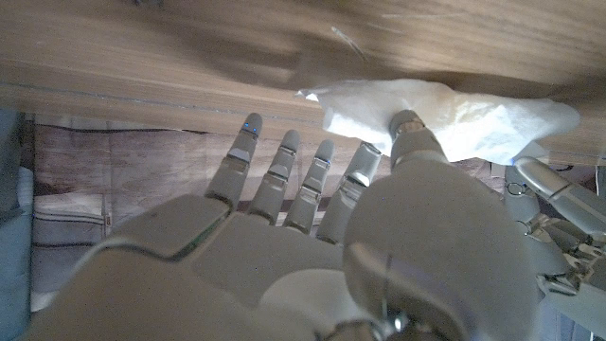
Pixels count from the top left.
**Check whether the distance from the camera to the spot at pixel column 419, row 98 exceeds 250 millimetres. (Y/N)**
N

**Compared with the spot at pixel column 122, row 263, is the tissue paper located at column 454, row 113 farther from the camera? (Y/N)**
Y

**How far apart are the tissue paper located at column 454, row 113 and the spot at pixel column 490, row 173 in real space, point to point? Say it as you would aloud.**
seven hundred ninety-three millimetres

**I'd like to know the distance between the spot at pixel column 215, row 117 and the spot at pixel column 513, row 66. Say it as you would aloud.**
three hundred forty-nine millimetres

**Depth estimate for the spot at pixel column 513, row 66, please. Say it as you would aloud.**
one hundred twenty-two millimetres

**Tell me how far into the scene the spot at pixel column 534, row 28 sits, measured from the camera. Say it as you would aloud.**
ninety-two millimetres

